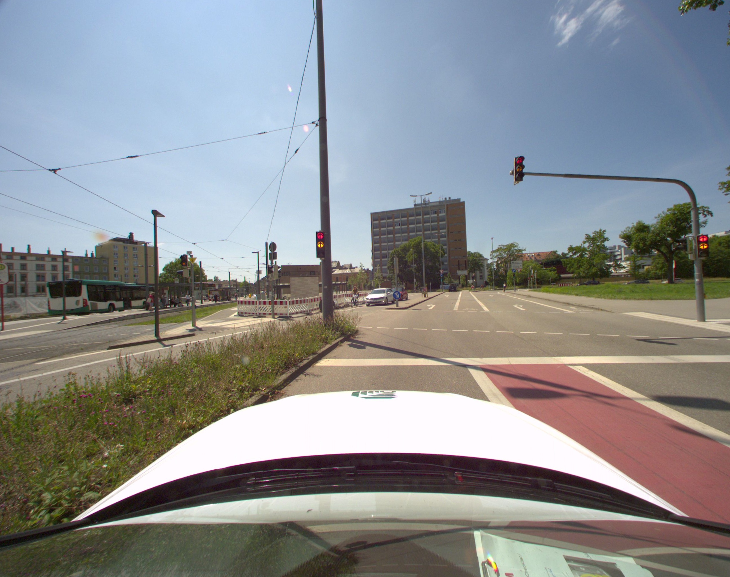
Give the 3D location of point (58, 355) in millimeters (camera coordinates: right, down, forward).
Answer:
(-8960, 1959, 7848)

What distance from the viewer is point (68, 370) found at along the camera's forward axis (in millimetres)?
5979

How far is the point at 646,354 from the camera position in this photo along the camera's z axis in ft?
18.9

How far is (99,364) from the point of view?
6357 millimetres

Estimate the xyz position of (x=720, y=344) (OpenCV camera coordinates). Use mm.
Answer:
(8508, 1378, 6625)

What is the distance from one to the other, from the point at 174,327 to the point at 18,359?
632 cm

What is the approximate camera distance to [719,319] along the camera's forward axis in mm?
10117

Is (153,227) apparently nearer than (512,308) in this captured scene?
Yes

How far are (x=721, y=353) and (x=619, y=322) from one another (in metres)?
5.28

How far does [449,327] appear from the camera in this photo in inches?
406

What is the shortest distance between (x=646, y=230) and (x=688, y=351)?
48.7 metres

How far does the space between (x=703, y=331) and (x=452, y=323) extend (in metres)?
7.41

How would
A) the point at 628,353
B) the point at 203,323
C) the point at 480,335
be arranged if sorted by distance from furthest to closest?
the point at 203,323 → the point at 480,335 → the point at 628,353

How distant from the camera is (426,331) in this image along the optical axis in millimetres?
9410

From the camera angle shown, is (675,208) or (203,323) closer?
(203,323)

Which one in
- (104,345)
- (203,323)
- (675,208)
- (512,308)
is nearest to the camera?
(104,345)

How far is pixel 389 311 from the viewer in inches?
661

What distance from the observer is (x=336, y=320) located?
8550 mm

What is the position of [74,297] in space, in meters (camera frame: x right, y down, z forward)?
(-24.92, 0.87, 23.00)

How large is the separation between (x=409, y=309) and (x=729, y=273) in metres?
102

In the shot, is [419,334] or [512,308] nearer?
[419,334]

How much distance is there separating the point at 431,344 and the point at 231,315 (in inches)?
642

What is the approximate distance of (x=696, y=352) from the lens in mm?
5912
